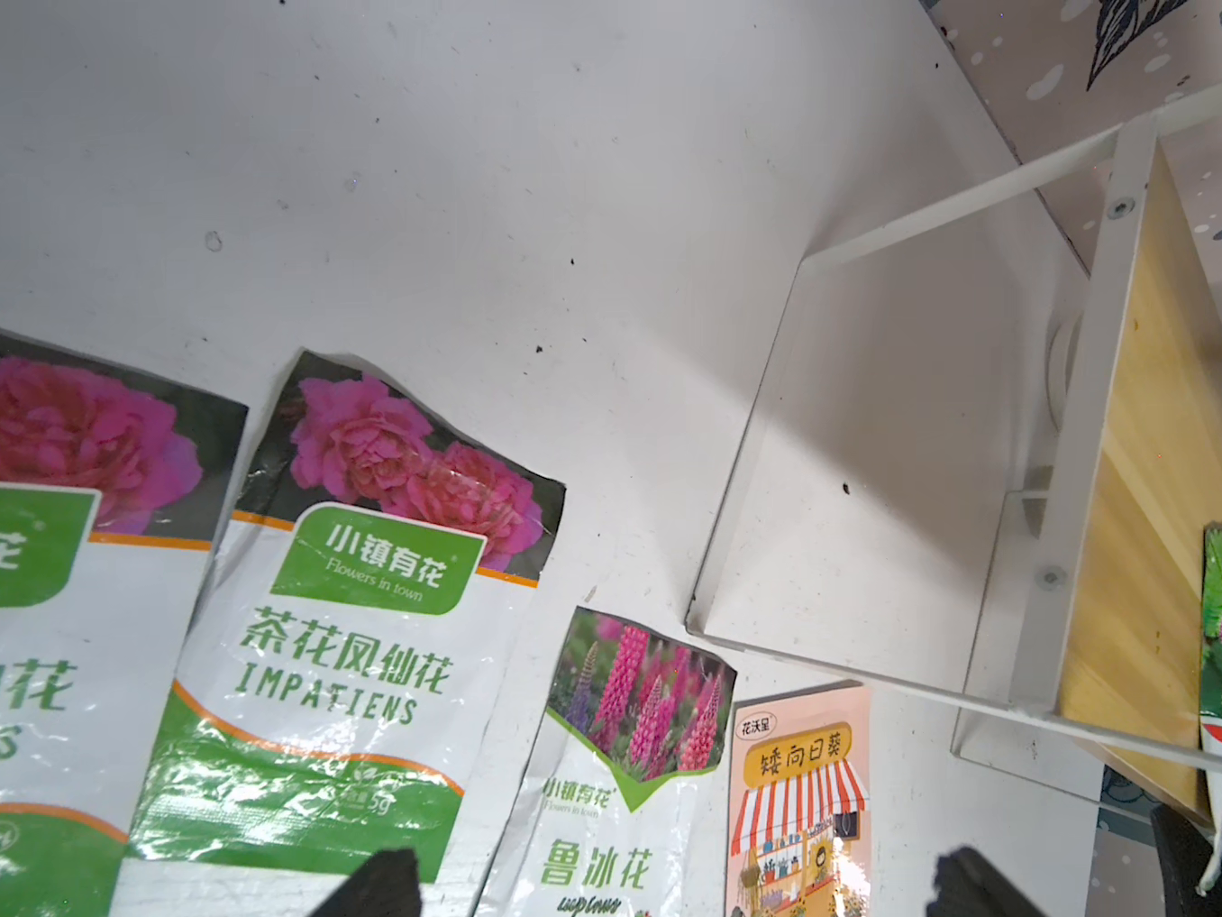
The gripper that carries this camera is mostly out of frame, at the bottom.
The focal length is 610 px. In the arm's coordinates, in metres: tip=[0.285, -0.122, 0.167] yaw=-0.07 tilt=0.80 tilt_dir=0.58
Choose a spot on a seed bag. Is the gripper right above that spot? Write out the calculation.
Seed bag: at (388, 538)
Going straight down, the gripper lands at: (400, 678)
Offset right in the picture ≈ -0.004 m
Offset up in the picture ≈ 0.047 m
Picture right, in the arm's axes = (cos(yaw), sin(yaw)) = (cos(-0.07), sin(-0.07)) = (0.998, -0.070)
Picture up, in the arm's axes = (-sin(yaw), cos(yaw)) = (0.070, 0.998)
Move = offset right × picture right + offset up × picture up = -0.004 × (0.998, -0.070) + 0.047 × (0.070, 0.998) = (-0.001, 0.047) m
New position = tip + move = (0.285, -0.122) + (-0.001, 0.047) = (0.284, -0.075) m
Length of the move = √((-0.001)² + 0.047²) = 0.047 m
Lined up (within 0.02 m)? 0.047 ≥ 0.02, so no
